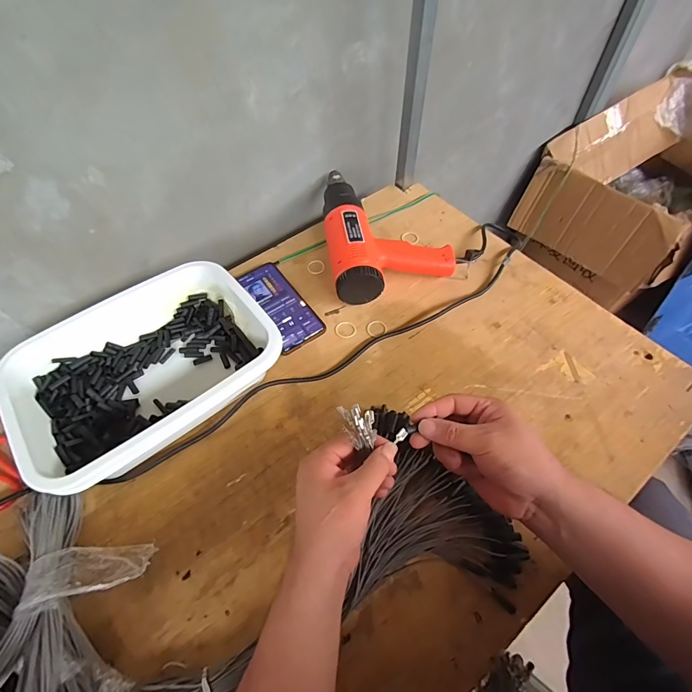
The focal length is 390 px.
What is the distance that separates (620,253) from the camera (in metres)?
1.117

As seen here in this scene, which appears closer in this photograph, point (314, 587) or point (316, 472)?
point (314, 587)

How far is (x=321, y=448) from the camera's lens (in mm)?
377

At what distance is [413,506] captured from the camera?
1.425ft

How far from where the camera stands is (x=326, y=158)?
70.4 centimetres

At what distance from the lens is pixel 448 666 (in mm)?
368

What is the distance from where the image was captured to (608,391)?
0.511 metres

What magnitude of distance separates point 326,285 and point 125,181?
307 mm

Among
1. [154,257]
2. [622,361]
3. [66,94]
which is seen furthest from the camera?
[154,257]

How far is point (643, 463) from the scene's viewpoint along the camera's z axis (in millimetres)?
461

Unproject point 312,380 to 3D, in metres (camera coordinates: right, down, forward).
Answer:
(-0.045, 0.046, 0.535)

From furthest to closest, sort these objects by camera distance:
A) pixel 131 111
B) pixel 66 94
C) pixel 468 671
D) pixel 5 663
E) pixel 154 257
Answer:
pixel 154 257, pixel 131 111, pixel 66 94, pixel 468 671, pixel 5 663

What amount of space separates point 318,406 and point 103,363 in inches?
11.39

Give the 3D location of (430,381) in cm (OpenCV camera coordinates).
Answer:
(11.4, 4.8, 52.9)

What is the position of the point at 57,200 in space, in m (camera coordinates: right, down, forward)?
(-0.358, -0.181, 0.489)

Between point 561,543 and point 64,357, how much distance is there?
1.941 ft

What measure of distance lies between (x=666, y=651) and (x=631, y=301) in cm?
110.5

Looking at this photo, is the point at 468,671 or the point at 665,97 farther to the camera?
the point at 665,97

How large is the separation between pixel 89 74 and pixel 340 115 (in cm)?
37.3

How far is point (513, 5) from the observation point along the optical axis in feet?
2.547

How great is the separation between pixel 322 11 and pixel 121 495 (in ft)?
2.254

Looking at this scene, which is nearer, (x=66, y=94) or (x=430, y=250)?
(x=66, y=94)

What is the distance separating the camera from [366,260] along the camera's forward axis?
22.12 inches
